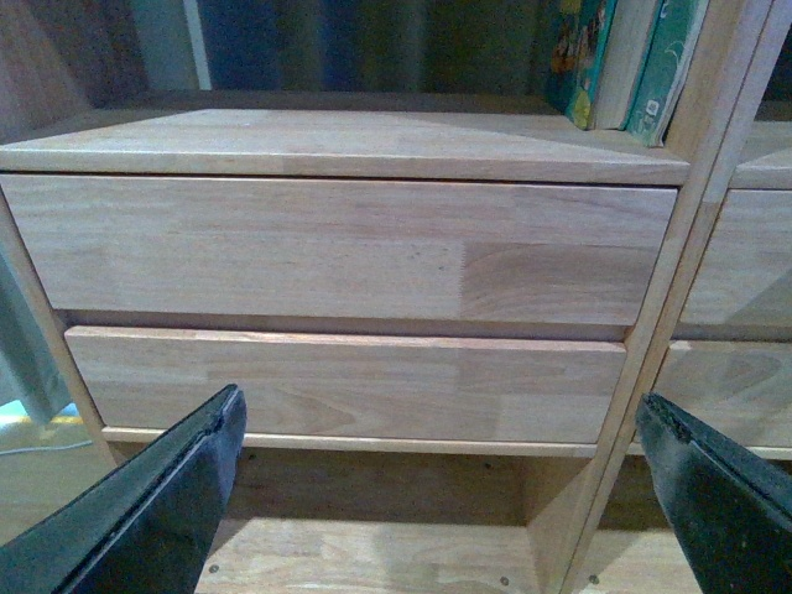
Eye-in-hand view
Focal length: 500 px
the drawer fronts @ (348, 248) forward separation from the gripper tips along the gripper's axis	31.9 centimetres
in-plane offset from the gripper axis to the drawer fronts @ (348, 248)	left: 4.9 centimetres, then down: 10.4 centimetres
